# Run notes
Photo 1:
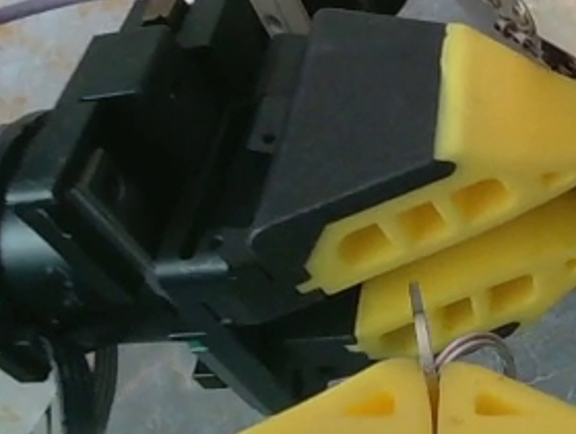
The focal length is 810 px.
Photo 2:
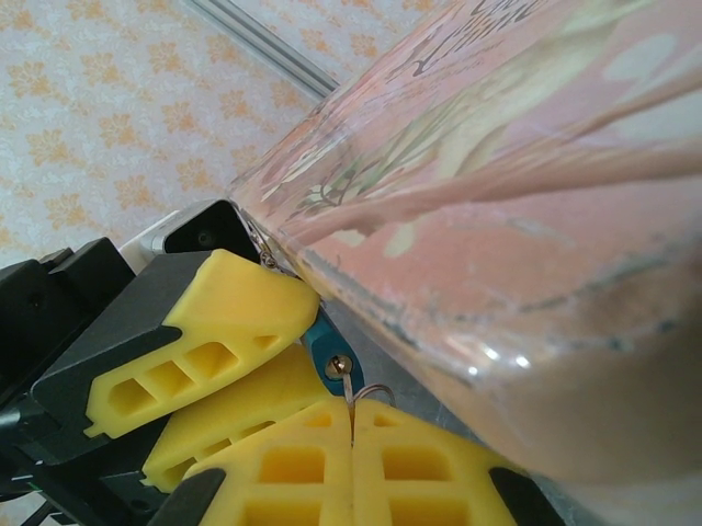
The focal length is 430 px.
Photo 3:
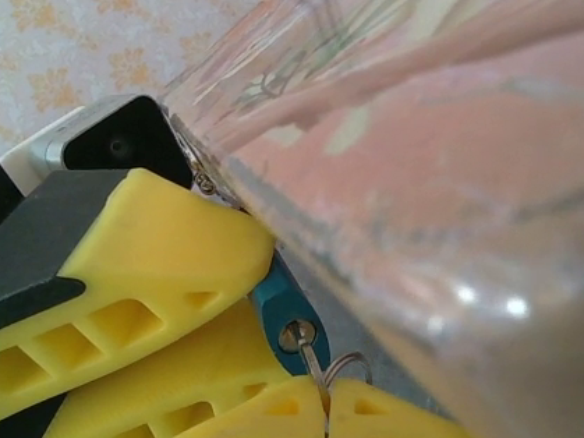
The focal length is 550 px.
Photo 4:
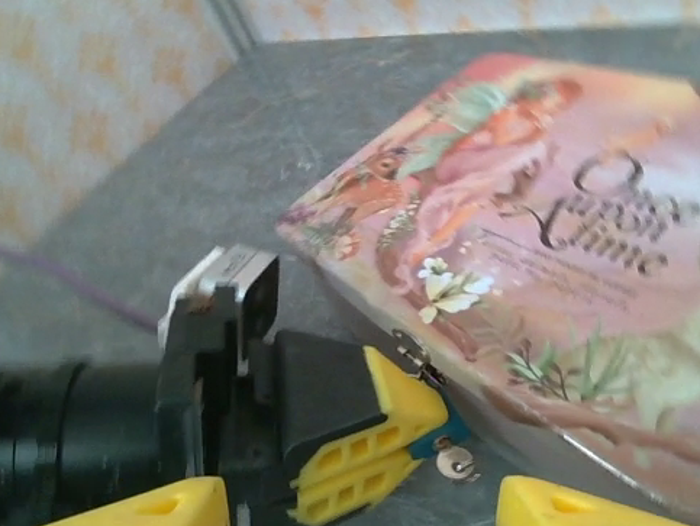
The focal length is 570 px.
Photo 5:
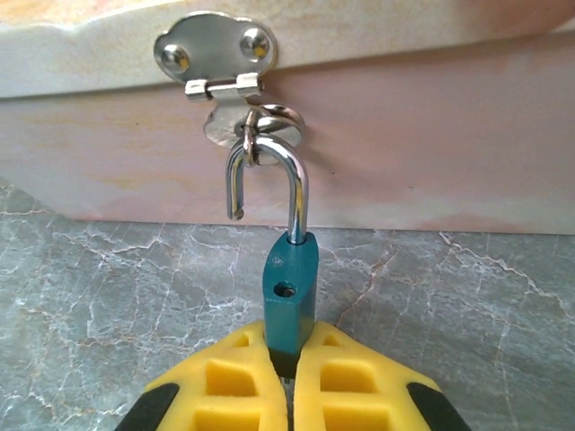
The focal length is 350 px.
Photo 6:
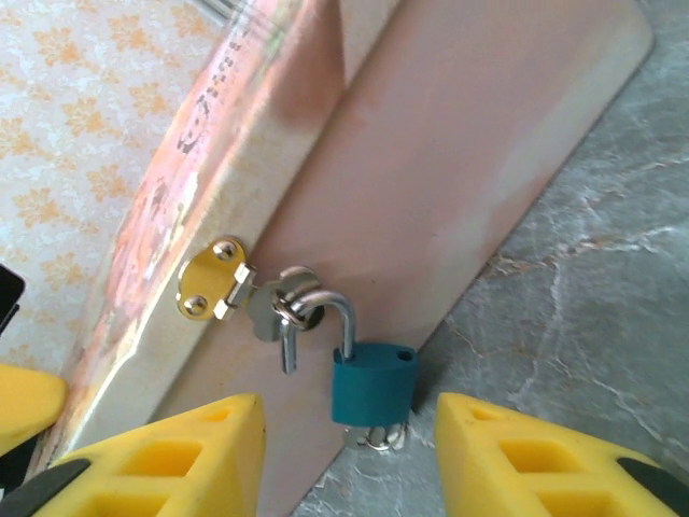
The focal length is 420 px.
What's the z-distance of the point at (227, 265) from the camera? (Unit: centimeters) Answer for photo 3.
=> 10.9 cm
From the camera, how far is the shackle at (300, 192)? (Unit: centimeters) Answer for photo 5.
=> 7.8 cm
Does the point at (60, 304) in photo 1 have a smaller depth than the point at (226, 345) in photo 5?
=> No
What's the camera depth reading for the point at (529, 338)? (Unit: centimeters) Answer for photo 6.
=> 11.4 cm
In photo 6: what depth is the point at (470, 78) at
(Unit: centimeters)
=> 10.4 cm
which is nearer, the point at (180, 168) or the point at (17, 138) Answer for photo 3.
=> The point at (180, 168)
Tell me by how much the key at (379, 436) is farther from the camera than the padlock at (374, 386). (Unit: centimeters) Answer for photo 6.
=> 2.2 cm
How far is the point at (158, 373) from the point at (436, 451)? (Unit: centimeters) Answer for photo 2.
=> 7.2 cm
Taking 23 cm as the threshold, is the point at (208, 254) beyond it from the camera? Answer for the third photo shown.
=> No
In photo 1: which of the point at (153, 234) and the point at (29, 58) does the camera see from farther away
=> The point at (29, 58)
